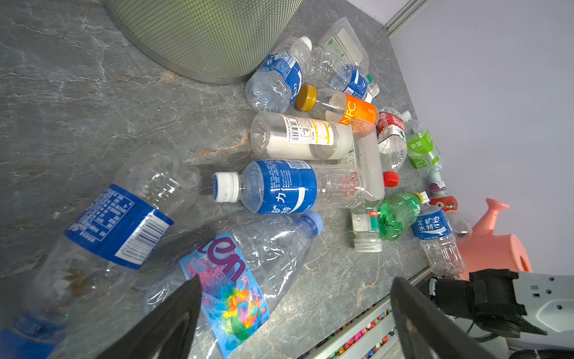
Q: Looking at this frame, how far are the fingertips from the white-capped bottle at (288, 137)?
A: 190 millimetres.
